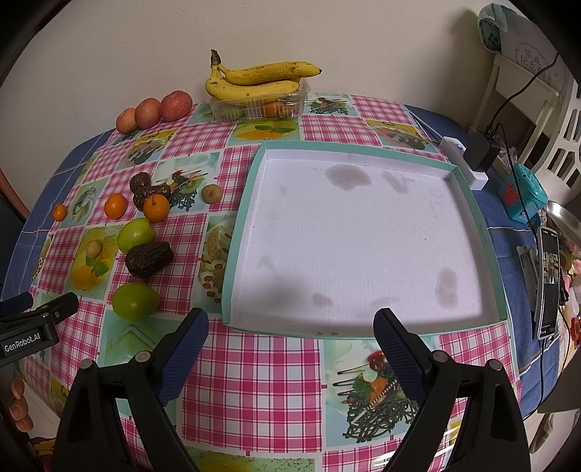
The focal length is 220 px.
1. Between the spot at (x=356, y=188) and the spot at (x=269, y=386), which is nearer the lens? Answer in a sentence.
It's the spot at (x=269, y=386).
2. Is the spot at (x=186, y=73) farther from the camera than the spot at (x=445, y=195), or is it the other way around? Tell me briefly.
the spot at (x=186, y=73)
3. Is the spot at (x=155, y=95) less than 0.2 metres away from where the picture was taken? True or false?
False.
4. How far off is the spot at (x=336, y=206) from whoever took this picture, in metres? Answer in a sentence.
The camera is 0.246 metres from the spot at (x=336, y=206).
